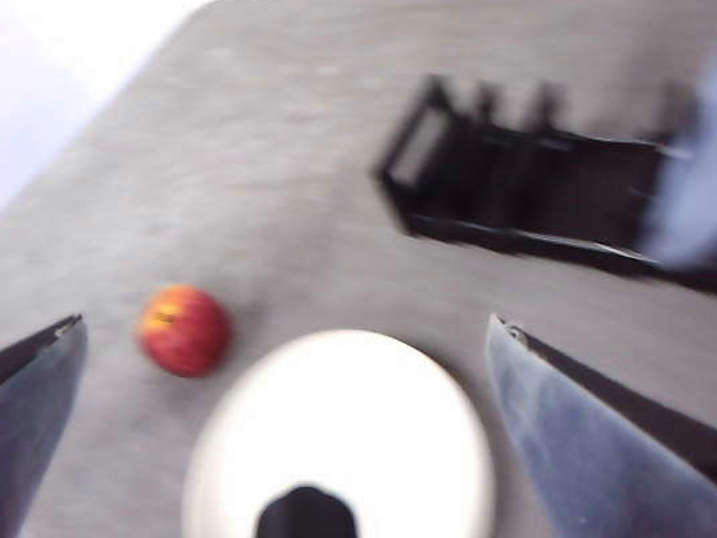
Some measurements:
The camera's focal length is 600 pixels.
narrower than 4 centimetres, the apple?
a. No b. Yes
a.
What distance separates the apple from the camera?
a. 88 centimetres b. 48 centimetres c. 300 centimetres d. 163 centimetres
b.
